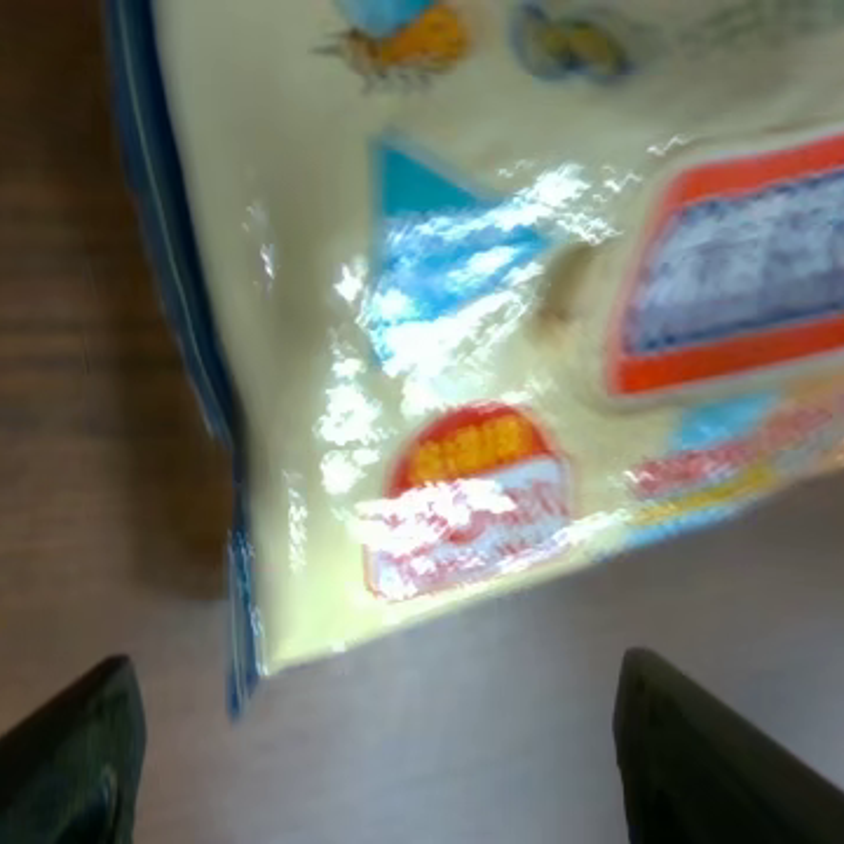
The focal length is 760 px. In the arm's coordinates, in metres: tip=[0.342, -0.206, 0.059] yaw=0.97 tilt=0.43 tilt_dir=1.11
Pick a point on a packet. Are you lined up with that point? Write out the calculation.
Packet: pixel (484, 226)
Where the gripper would land: (291, 551)
Gap right in the image ~ 0.029 m
Gap up in the image ~ 0.051 m
Image right, in the arm's axes = (cos(yaw), sin(yaw)) = (cos(0.97), sin(0.97)) = (0.565, 0.825)
Image up, in the arm's axes = (-sin(yaw), cos(yaw)) = (-0.825, 0.565)
Move = gap right * image right + gap up * image up = 0.029 * (0.565, 0.825) + 0.051 * (-0.825, 0.565) = (-0.026, 0.053) m
New position = tip + move = (0.342, -0.206) + (-0.026, 0.053) = (0.316, -0.153) m
Length of the move = sqrt((-0.026)**2 + 0.053**2) = 0.059 m
Lined up (within 0.02 m)? 0.059 >= 0.02, so no
